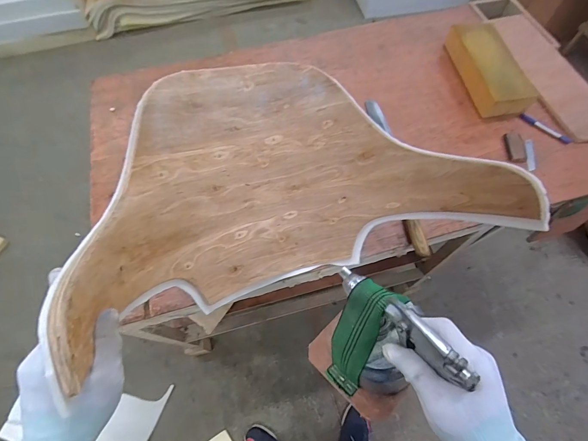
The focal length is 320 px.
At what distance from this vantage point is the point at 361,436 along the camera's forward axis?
1.110 metres

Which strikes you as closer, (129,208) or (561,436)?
(129,208)

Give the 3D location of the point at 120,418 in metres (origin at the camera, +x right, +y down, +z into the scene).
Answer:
(-0.630, 0.716, 1.169)

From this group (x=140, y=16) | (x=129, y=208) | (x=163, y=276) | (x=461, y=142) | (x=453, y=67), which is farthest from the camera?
(x=140, y=16)

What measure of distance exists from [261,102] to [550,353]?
1.546 m

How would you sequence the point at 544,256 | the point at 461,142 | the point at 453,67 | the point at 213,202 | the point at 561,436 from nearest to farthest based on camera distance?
the point at 213,202 < the point at 461,142 < the point at 453,67 < the point at 561,436 < the point at 544,256

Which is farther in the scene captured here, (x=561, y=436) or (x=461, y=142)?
(x=561, y=436)

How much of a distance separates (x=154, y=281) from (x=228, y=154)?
27.1 cm

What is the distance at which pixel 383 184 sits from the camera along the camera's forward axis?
62.3 cm

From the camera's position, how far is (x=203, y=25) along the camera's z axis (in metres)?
2.287

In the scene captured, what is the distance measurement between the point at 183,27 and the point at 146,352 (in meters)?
2.161

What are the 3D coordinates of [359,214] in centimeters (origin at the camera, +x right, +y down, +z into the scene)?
(13.5, -1.2, 66.1)

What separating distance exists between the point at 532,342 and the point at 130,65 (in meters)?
2.963

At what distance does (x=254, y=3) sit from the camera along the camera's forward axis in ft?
7.660

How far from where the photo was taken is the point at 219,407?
125.4cm

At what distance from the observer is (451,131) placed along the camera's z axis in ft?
2.817

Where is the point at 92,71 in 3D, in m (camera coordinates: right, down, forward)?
(-1.431, -1.058, 2.292)

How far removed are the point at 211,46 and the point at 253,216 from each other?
84.34 inches

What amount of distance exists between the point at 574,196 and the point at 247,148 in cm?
76.8

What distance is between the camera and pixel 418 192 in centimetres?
58.0

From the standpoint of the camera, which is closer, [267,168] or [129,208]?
[129,208]

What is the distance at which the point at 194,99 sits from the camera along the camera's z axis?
57.6cm

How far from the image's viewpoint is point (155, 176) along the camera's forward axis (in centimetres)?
50.9
